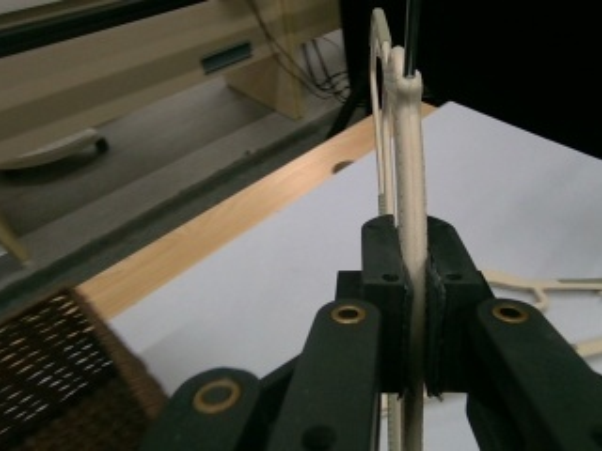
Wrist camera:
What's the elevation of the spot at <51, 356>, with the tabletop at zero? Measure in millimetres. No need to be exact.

64 mm

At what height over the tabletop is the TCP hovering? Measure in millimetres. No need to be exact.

280 mm

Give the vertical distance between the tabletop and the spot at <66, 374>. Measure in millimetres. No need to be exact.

35 mm

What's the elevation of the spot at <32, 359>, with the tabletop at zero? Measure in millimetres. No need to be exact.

72 mm

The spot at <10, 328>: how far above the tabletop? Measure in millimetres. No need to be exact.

110 mm

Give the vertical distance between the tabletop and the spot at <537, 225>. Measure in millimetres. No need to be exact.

0 mm

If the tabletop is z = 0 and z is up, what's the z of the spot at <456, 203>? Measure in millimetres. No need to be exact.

0 mm

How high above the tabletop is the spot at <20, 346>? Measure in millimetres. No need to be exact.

89 mm

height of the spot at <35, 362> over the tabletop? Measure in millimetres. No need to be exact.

67 mm

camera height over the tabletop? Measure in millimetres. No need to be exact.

366 mm

